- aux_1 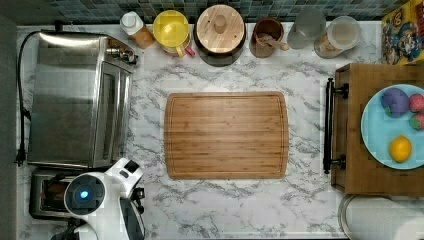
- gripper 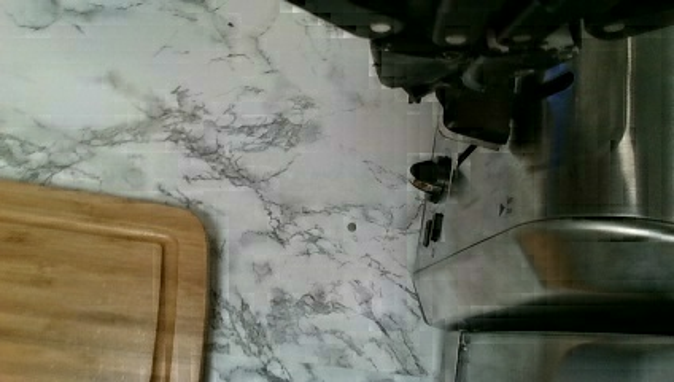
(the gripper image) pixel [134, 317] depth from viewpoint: 10.8in
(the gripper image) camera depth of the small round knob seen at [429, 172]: 11.0in
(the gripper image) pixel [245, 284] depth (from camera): 12.0in
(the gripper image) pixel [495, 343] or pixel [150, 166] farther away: pixel [150, 166]
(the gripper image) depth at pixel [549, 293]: 6.7in
